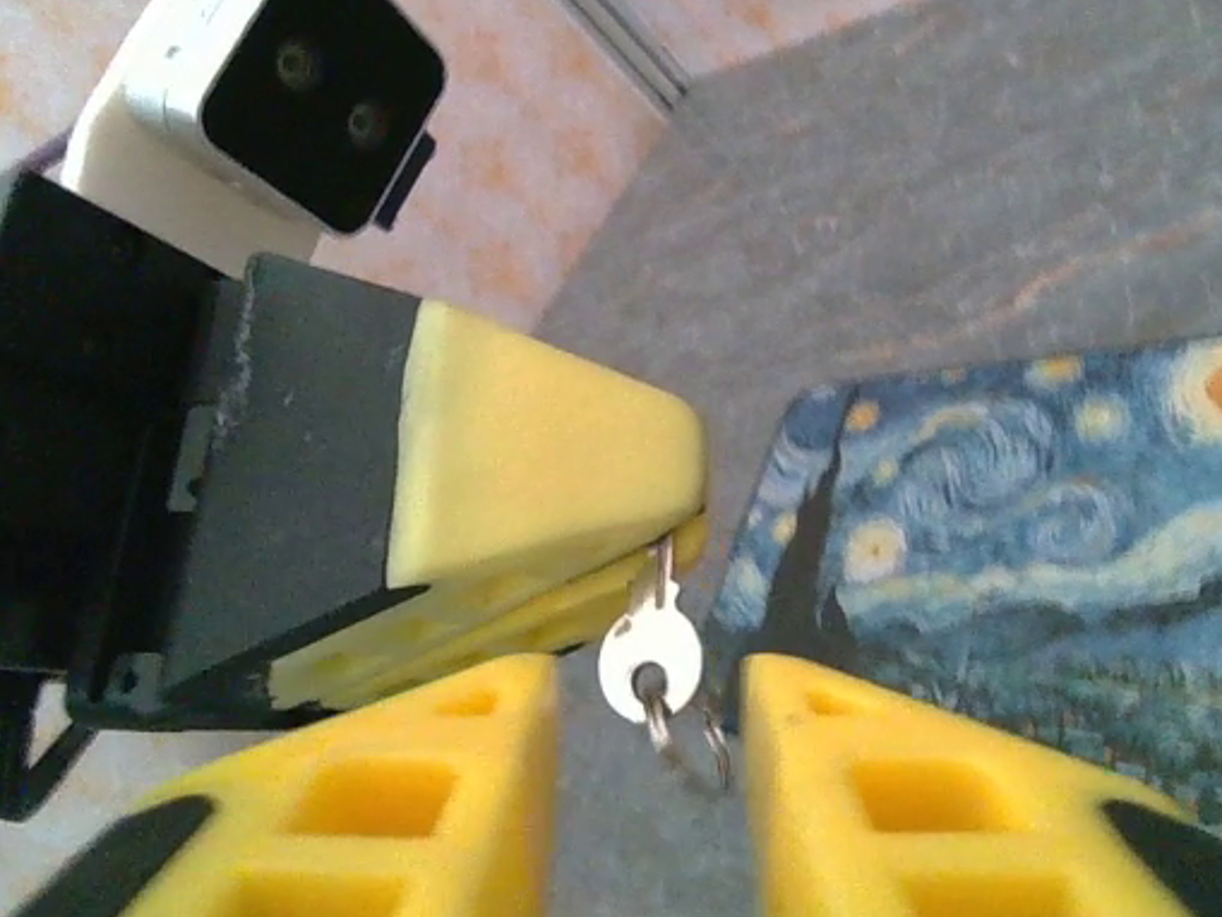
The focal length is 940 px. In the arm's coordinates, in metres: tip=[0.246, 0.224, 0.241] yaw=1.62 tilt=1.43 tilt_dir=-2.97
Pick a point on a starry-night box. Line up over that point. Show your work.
Starry-night box: at (1052, 546)
Going straight down, the gripper lands: below the image
Error right in the image ≈ 0.010 m
Error up in the image ≈ 0.113 m
Image right, in the arm's axes = (cos(yaw), sin(yaw)) = (cos(1.62), sin(1.62)) = (-0.049, 0.999)
Image up, in the arm's axes = (-sin(yaw), cos(yaw)) = (-0.999, -0.049)
Move = error right × image right + error up × image up = 0.010 × (-0.049, 0.999) + 0.113 × (-0.999, -0.049) = (-0.113, 0.004) m
Goal = tip + move = (0.246, 0.224) + (-0.113, 0.004) = (0.133, 0.228) m
Length of the move = √((-0.113)² + 0.004²) = 0.113 m
Lined up before the move (within 0.02 m)? 0.113 ≥ 0.02, so no
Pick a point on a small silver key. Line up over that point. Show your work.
Small silver key: at (649, 670)
Going straight down, the gripper lands: below the image
Error right in the image ≈ -0.012 m
Error up in the image ≈ 0.015 m
Image right, in the arm's axes = (cos(yaw), sin(yaw)) = (cos(1.62), sin(1.62)) = (-0.049, 0.999)
Image up, in the arm's axes = (-sin(yaw), cos(yaw)) = (-0.999, -0.049)
Move = error right × image right + error up × image up = -0.012 × (-0.049, 0.999) + 0.015 × (-0.999, -0.049) = (-0.014, -0.013) m
Goal = tip + move = (0.246, 0.224) + (-0.014, -0.013) = (0.232, 0.211) m
Length of the move = √((-0.014)² + (-0.013)²) = 0.019 m
Lined up before the move (within 0.02 m)? 0.019 < 0.02, so yes
